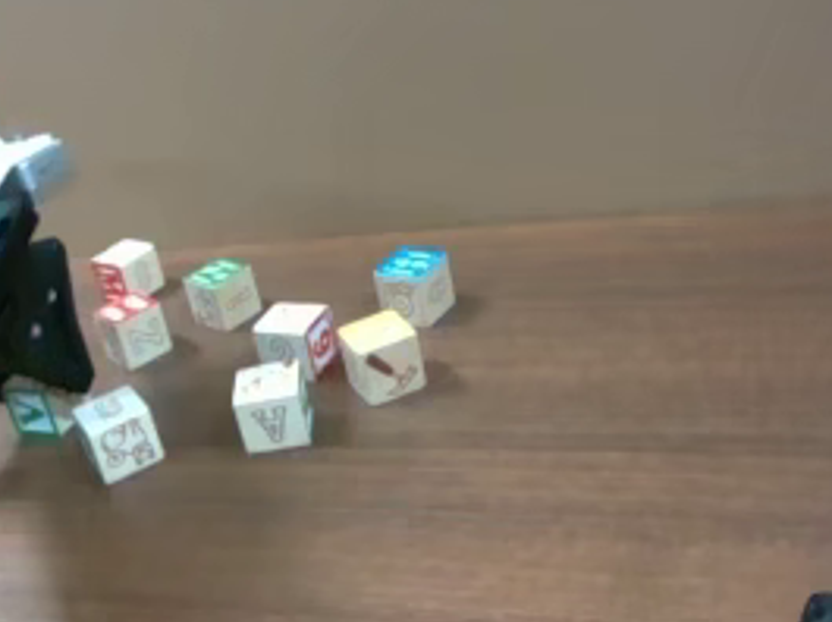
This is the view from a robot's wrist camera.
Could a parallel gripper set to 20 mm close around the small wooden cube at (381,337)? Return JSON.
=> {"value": false}
